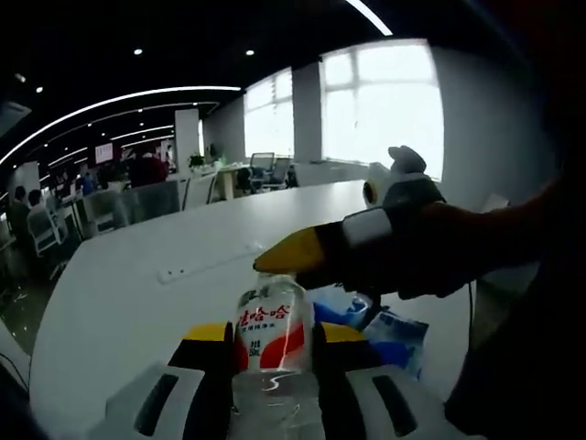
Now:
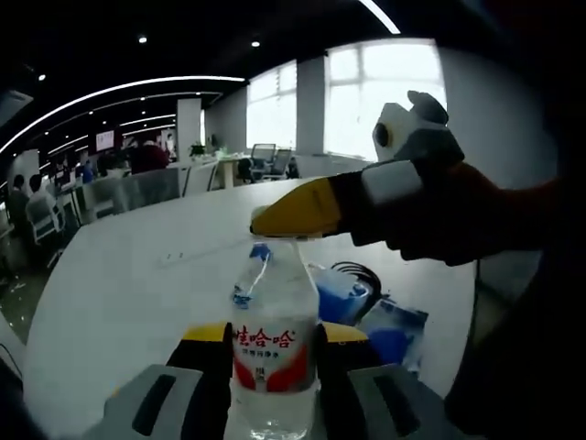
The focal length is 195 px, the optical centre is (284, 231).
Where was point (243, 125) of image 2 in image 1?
[241, 134]
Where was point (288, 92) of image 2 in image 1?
[284, 99]
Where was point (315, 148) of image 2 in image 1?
[313, 155]
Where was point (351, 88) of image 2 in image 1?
[346, 93]
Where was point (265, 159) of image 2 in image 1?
[265, 168]
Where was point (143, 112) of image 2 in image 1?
[141, 123]
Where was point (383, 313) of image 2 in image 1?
[382, 325]
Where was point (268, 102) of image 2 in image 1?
[265, 110]
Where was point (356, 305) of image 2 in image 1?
[355, 320]
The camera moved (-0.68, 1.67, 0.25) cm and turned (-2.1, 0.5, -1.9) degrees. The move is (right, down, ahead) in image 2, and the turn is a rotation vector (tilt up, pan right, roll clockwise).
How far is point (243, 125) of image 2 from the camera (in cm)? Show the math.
In image 1: (241, 134)
Lens distortion: too large to triangulate
Depth ≈ 436.0 cm
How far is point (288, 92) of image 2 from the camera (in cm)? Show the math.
In image 1: (284, 99)
Lens distortion: too large to triangulate
Depth ≈ 307.7 cm
